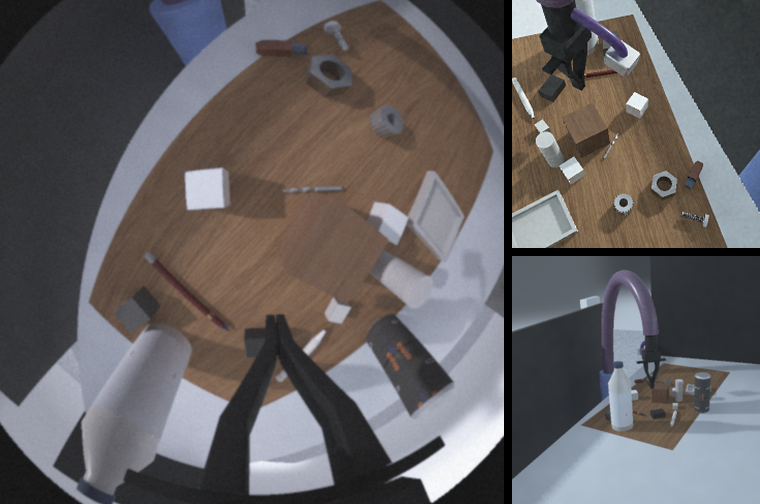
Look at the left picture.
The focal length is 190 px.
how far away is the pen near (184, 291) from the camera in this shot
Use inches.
The depth is 7in.
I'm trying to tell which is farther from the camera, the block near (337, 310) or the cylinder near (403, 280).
Looks like the block.
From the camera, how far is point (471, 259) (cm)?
Somewhere near 17cm.
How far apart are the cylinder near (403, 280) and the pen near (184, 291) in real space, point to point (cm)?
roughly 20cm
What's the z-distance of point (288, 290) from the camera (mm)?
Maybe 191mm.
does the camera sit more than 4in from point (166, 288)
yes
